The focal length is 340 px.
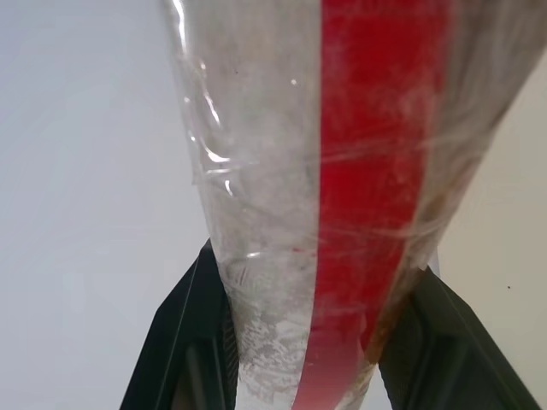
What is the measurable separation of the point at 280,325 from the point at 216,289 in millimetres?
15

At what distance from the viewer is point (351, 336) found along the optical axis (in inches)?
2.72

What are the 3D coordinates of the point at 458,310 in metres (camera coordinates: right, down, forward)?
(0.036, 0.021, 0.067)

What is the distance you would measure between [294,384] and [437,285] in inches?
1.55

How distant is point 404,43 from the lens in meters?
0.07

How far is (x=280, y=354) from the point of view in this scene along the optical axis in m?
0.07

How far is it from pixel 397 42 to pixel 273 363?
7.5 cm

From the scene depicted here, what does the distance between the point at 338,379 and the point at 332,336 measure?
0.02 meters

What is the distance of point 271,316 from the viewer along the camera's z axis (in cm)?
6.8

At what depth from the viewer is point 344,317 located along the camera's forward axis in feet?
0.22

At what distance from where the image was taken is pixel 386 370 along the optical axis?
0.248 ft

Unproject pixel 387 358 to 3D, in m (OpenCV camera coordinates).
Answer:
(0.024, 0.034, 0.075)

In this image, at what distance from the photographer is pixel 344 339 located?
2.73 inches

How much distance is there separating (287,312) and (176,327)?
0.069ft

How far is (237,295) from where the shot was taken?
69 mm

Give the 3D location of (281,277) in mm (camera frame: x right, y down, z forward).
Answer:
(1, 13, 64)

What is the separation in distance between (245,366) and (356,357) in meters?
0.03

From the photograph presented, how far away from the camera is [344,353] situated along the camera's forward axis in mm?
72
